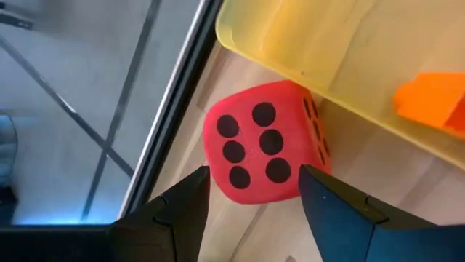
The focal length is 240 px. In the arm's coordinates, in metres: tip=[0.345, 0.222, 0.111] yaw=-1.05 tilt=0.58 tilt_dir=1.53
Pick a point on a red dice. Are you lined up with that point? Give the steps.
Red dice: at (263, 142)
Spot straight below the gripper: (285, 160)
Error right in the image ≈ -0.016 m
Error up in the image ≈ 0.010 m
Image right, in the arm's axes = (cos(yaw), sin(yaw)) = (cos(-1.05), sin(-1.05)) = (0.498, -0.867)
Image up, in the arm's axes = (-sin(yaw), cos(yaw)) = (0.867, 0.498)
Move = error right × image right + error up × image up = -0.016 × (0.498, -0.867) + 0.010 × (0.867, 0.498) = (0.001, 0.019) m
Goal = tip + move = (0.345, 0.222) + (0.001, 0.019) = (0.346, 0.241) m
Distance to move = √(0.001² + 0.019²) = 0.019 m
Lined up (within 0.02 m)? 0.019 < 0.02, so yes
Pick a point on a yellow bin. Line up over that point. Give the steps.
Yellow bin: at (349, 50)
Spot straight below the gripper: (285, 160)
Error right in the image ≈ 0.030 m
Error up in the image ≈ 0.084 m
Image right, in the arm's axes = (cos(yaw), sin(yaw)) = (cos(-1.05), sin(-1.05)) = (0.498, -0.867)
Image up, in the arm's axes = (-sin(yaw), cos(yaw)) = (0.867, 0.498)
Move = error right × image right + error up × image up = 0.030 × (0.498, -0.867) + 0.084 × (0.867, 0.498) = (0.088, 0.016) m
Goal = tip + move = (0.345, 0.222) + (0.088, 0.016) = (0.433, 0.238) m
Distance to move = √(0.088² + 0.016²) = 0.089 m
Already lined up (within 0.02 m)? 0.089 ≥ 0.02, so no
